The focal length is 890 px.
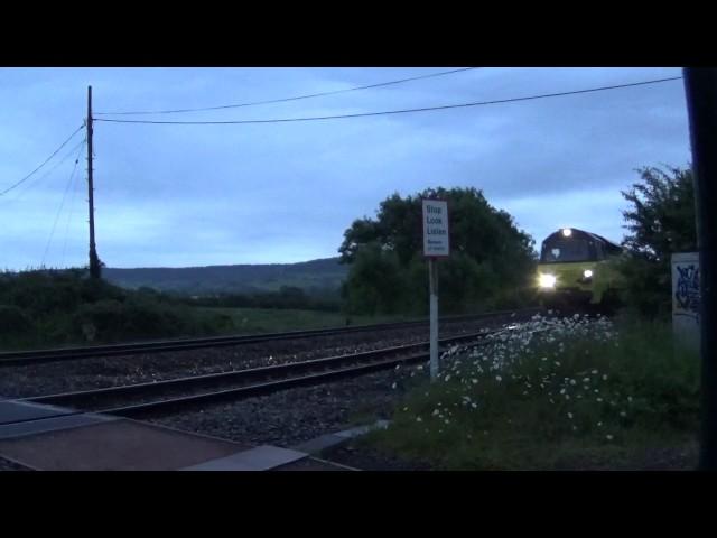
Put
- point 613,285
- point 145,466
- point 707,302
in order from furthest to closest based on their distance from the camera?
point 613,285
point 145,466
point 707,302

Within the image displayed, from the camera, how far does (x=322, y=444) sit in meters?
10.3

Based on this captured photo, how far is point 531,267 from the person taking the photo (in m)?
65.3

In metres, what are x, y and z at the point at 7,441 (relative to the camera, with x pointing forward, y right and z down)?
(10.19, -4.02, 1.97)

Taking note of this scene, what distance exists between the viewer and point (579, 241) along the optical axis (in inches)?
1115

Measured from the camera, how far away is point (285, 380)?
16.4 m

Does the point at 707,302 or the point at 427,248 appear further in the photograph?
the point at 427,248

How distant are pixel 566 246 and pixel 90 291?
67.1 ft

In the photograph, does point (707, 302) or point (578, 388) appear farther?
point (578, 388)

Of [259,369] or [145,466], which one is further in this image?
[259,369]

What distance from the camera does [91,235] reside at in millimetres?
38625

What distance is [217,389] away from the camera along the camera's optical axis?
1633cm

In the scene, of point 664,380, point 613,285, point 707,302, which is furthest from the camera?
point 613,285

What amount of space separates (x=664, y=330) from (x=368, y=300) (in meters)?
43.4

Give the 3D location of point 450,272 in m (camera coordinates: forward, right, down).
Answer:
(57.97, 6.03, 0.26)

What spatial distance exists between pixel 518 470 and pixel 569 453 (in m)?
0.82

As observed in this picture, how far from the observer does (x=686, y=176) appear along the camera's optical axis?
57.6ft

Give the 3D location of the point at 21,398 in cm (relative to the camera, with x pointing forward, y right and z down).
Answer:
(1451, -549, 211)

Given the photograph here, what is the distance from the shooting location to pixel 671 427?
10602mm

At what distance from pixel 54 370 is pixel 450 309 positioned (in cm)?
3973

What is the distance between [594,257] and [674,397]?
1748 cm

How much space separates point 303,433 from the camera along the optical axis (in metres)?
11.4

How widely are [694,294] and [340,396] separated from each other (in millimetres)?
5945
